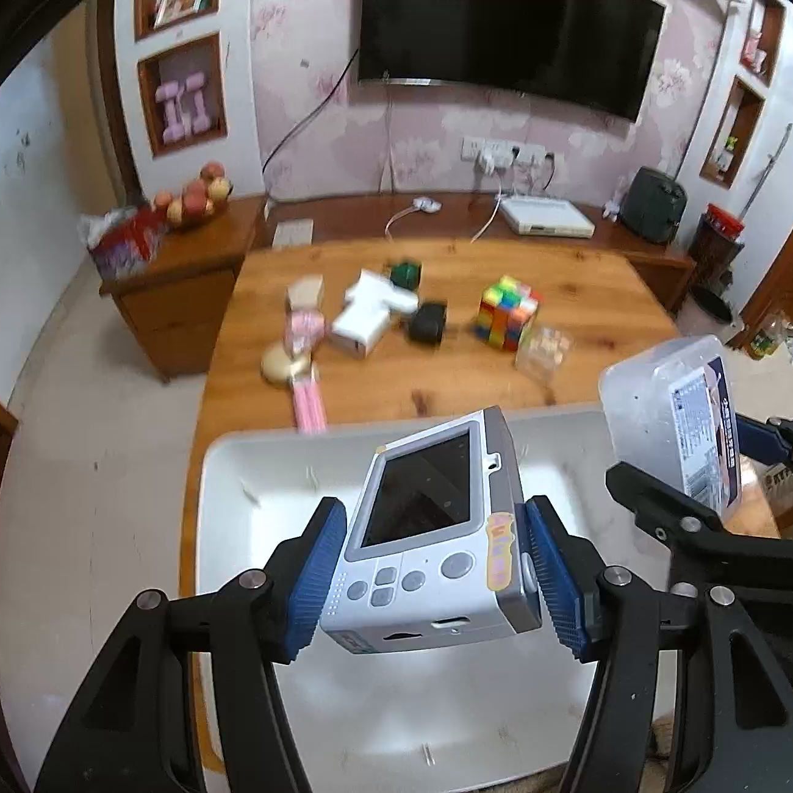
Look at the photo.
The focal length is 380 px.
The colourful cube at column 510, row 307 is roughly 58 mm across.
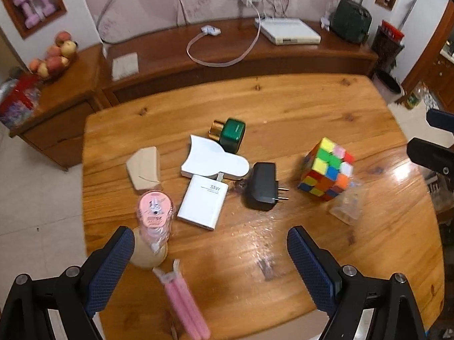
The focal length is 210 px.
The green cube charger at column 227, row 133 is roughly 44 mm across.
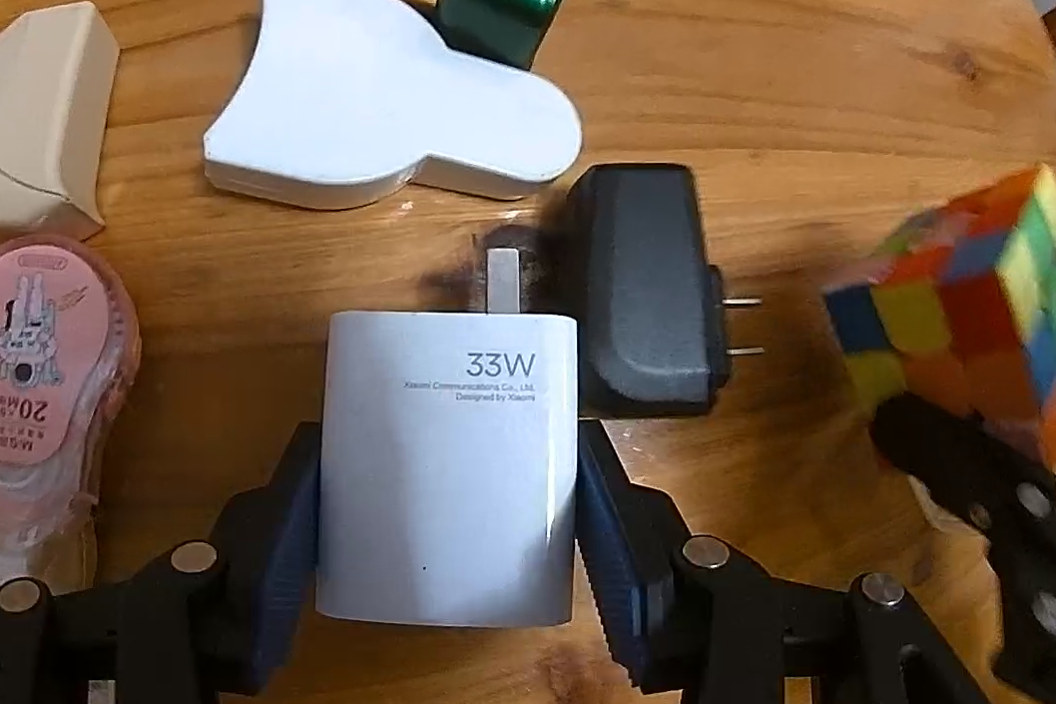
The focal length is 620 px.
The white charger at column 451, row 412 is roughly 42 mm across.
